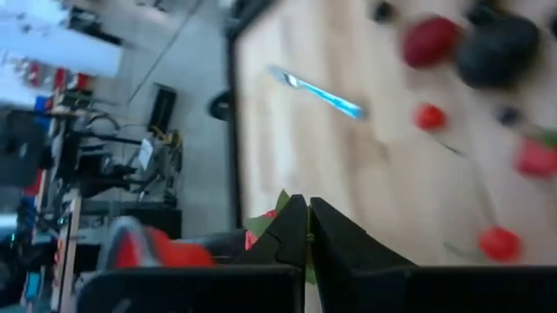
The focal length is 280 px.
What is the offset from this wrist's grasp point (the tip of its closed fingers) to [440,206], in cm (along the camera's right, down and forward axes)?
(13.7, 2.4, 14.8)

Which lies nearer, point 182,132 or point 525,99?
point 525,99

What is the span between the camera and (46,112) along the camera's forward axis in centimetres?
260.1

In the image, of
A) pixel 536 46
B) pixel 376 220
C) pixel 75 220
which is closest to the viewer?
pixel 536 46

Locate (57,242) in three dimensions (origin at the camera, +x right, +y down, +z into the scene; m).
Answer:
(-1.977, 0.732, 2.461)

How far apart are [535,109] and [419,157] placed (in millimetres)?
94

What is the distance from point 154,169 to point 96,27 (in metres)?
3.562

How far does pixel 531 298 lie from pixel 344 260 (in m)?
0.032

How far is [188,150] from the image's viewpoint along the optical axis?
280.8cm

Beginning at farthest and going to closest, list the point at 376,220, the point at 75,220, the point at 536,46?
the point at 75,220
the point at 376,220
the point at 536,46

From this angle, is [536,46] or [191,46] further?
[191,46]

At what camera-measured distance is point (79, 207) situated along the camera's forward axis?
2389mm

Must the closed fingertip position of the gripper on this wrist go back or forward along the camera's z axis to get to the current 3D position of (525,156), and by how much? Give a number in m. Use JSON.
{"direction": "forward", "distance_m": 0.091}

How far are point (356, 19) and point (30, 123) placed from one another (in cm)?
316.3

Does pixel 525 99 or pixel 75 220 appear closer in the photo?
pixel 525 99

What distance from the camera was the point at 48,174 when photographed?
2.608 metres

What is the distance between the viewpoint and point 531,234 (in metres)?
0.208

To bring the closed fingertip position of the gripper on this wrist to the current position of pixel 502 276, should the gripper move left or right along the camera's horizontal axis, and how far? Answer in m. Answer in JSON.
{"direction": "right", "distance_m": 0.017}

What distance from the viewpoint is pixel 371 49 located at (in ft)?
1.107

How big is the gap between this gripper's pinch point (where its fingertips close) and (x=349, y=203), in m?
0.236

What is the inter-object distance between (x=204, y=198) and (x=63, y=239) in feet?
3.927

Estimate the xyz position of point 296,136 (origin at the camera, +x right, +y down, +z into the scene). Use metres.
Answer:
(0.023, -0.034, 0.416)

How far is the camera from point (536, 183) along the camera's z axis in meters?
0.210

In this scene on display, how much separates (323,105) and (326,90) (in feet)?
0.067

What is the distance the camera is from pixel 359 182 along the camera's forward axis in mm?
326

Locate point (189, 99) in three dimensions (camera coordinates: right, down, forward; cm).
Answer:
(-95.9, -62.7, 294.5)

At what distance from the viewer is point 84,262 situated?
2506mm
